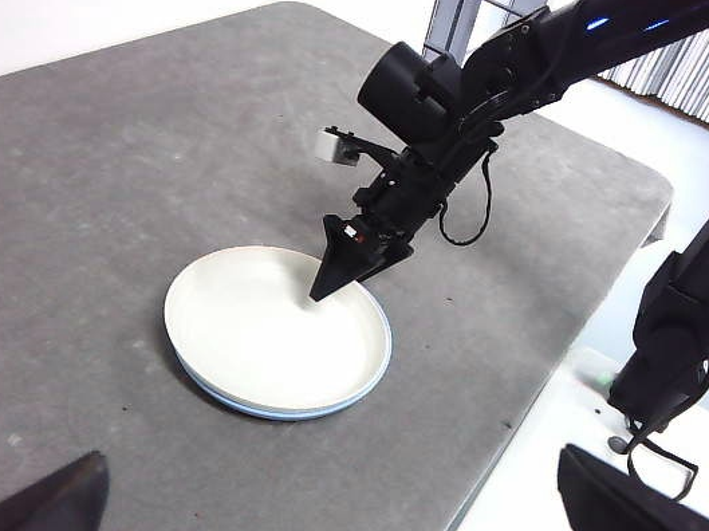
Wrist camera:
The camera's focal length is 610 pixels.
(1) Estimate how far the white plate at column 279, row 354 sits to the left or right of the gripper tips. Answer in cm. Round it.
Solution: 5 cm to the left
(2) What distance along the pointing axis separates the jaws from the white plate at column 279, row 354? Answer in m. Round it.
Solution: Approximately 0.39 m
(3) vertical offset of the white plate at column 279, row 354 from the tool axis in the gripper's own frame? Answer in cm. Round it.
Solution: 15 cm down
